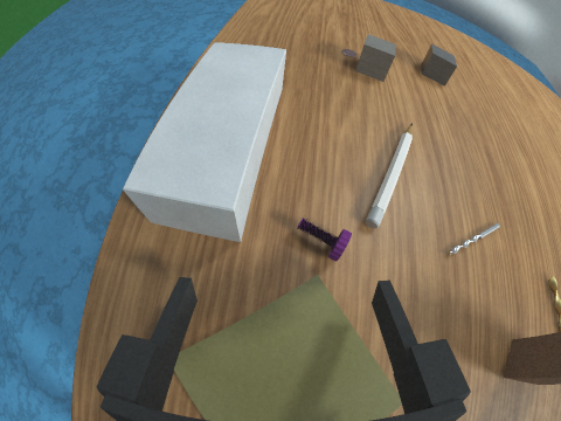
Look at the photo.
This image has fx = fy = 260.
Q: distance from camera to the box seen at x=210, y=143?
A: About 13.1cm from the camera.
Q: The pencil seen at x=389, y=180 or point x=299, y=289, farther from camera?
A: The pencil seen at x=389, y=180 is more distant.
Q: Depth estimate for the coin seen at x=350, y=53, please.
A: Estimated at 26.1cm.
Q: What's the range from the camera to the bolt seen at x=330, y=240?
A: Roughly 14.7cm from the viewpoint.
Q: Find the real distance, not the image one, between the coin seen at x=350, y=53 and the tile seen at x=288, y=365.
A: Around 31.3cm, point to point.
